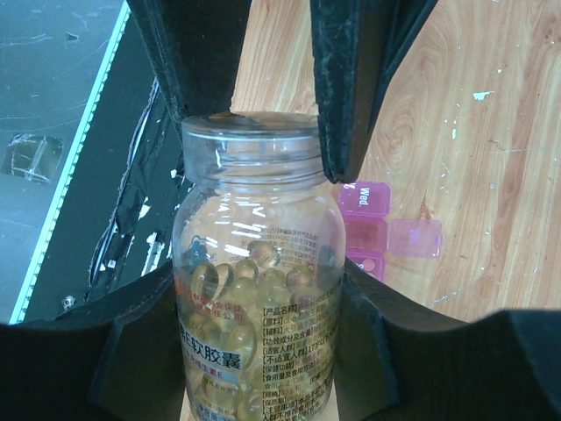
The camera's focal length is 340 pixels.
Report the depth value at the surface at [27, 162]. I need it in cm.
Somewhere near 32.9 centimetres.
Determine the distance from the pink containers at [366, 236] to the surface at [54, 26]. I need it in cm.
Around 37.4 centimetres, point to point.
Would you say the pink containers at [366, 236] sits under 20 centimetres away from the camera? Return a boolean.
false
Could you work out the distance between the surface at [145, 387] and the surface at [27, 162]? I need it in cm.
Roughly 33.7 centimetres in a straight line.
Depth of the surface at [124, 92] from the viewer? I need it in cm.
The depth is 32.8 centimetres.
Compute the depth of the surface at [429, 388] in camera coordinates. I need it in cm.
Estimated at 5.2 centimetres.
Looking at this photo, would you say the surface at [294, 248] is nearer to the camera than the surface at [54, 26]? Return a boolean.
true
